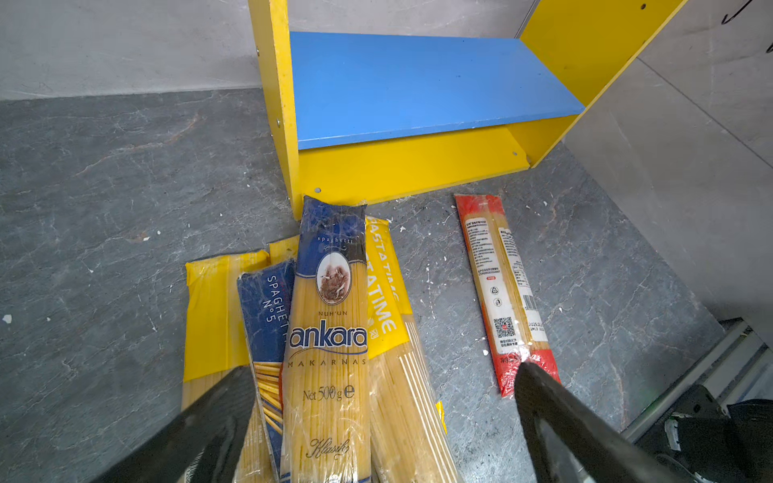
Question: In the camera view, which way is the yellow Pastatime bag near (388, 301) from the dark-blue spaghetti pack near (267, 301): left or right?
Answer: right

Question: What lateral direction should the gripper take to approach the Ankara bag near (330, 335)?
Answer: left

